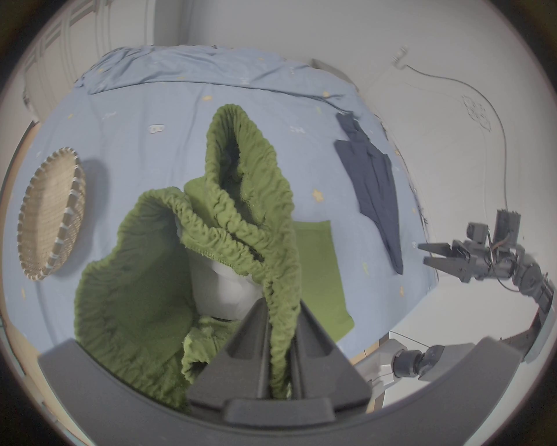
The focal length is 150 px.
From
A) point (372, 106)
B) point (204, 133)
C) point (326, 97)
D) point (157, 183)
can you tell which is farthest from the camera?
point (372, 106)

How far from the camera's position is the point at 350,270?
34.7 cm

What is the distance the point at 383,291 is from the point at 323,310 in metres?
0.240

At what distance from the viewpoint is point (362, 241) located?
0.391 m

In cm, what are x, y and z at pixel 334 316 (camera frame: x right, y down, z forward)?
(12.1, 20.0, 28.0)

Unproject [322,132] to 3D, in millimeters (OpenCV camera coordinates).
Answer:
(163, -332, 485)

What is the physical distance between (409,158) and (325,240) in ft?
2.751

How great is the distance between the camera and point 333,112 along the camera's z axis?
58.0cm

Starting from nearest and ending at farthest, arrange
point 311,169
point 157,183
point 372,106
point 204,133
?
point 157,183
point 204,133
point 311,169
point 372,106

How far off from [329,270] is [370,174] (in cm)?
39.8

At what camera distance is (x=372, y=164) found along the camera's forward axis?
0.526 m

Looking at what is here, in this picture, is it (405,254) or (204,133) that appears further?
(405,254)

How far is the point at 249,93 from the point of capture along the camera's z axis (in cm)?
42.8

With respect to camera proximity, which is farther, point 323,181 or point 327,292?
point 323,181

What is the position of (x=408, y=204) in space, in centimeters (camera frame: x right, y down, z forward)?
(62.0, -8.8, 57.1)

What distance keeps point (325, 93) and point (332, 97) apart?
1.84 inches

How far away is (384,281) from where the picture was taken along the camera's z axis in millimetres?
380

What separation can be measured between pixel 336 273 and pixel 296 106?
597mm

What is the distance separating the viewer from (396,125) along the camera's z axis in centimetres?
70.3

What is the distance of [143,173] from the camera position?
0.242 meters

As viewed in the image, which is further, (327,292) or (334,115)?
(334,115)

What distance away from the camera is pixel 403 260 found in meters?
0.444
